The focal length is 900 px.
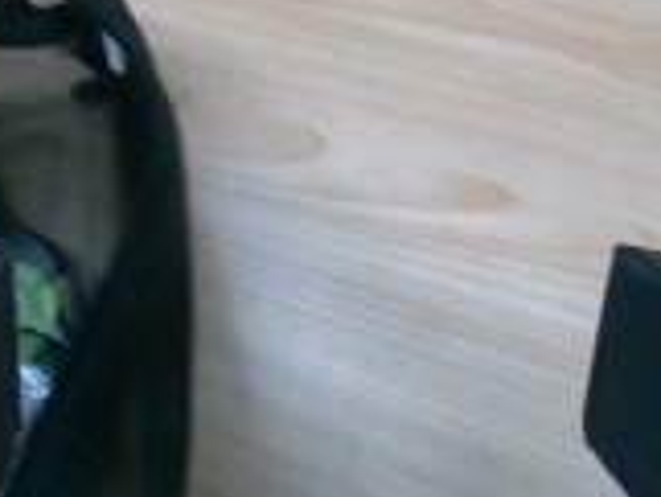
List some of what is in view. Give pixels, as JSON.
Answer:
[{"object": "pouch", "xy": [141, 285]}]

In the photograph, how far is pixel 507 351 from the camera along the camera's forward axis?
20.3 cm

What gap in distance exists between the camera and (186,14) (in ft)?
0.883

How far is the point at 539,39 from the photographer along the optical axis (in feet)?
0.831

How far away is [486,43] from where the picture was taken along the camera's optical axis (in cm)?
25.4

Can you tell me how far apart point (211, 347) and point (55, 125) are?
0.083 metres

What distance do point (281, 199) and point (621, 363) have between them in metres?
0.135

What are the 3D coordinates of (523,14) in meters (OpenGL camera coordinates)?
(0.053, 0.065, -0.259)

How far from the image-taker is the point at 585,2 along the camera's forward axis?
26.0 cm

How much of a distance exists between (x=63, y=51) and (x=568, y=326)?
0.147 m

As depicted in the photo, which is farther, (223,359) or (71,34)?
(71,34)

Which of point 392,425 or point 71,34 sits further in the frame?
point 71,34

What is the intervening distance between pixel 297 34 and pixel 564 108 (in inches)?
3.03

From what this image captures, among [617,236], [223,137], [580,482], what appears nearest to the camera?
[580,482]

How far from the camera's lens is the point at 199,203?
0.230 m

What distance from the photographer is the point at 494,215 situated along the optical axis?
0.223 metres

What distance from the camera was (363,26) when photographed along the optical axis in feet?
0.855

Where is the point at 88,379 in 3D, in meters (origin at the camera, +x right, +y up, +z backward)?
(-0.033, -0.018, -0.117)
